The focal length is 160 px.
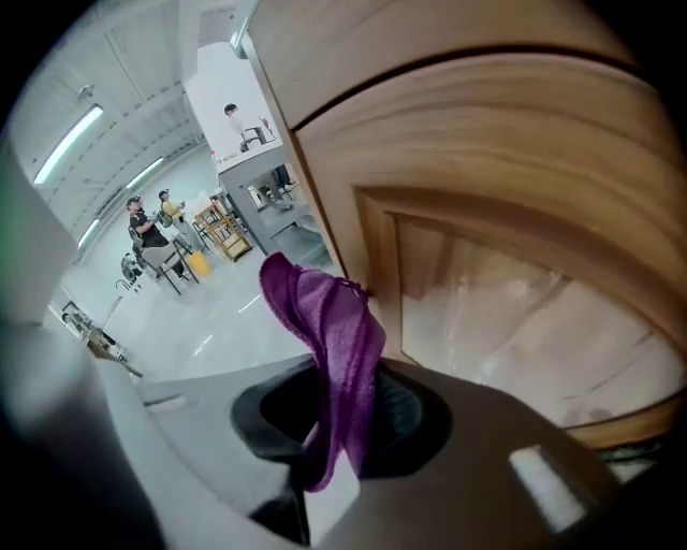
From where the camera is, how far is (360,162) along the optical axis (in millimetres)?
69

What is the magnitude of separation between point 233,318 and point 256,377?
131.0 cm

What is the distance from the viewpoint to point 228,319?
3.534ft

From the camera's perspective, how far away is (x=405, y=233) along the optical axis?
0.272ft

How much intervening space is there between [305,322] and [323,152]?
0.341ft

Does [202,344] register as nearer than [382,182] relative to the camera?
No

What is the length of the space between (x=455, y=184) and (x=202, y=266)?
2694 mm

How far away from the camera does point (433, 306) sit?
102mm

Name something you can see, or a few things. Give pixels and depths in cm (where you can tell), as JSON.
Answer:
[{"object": "sink cabinet", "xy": [503, 270]}, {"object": "purple cloth", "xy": [334, 328], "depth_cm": 9.6}]

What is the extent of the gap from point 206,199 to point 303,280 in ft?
7.159

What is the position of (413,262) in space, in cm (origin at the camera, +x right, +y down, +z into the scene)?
(4.1, -0.6, 9.2)

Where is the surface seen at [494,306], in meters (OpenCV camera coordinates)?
(0.078, 0.017, 0.066)

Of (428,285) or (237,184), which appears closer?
(428,285)

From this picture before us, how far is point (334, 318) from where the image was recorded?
0.100m

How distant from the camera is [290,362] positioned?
0.289 ft

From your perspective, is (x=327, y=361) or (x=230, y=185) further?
(x=230, y=185)

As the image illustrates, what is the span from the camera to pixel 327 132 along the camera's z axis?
67 millimetres

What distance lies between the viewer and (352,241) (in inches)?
4.62
